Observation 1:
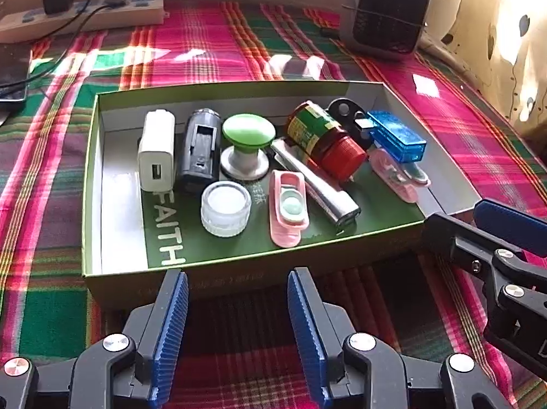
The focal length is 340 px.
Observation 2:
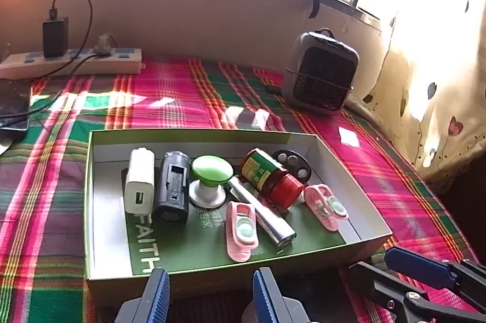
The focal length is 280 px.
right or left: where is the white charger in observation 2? left
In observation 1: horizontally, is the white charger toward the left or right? left
